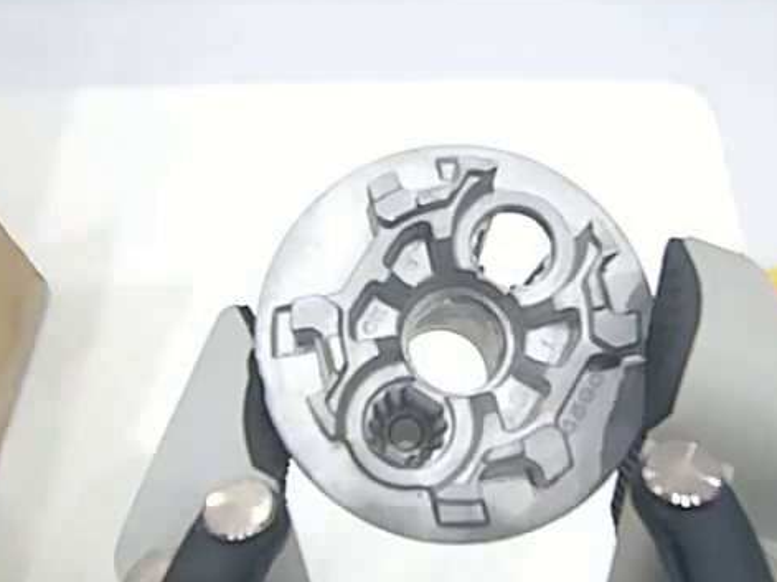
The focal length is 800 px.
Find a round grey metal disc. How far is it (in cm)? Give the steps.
Pixel: (373, 271)
Opposite edges: (437, 539), (463, 148)
Apparent size = sqrt((463 - 437)^2 + (539 - 148)^2) = 392 px
Physical size ≈ 5.4 cm
Depth = focal length * physical size / apparent size = 800 * 5.4 / 392 = 11.0 cm
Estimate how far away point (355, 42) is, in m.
1.385
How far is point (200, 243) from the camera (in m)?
0.394
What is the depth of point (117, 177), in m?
0.415
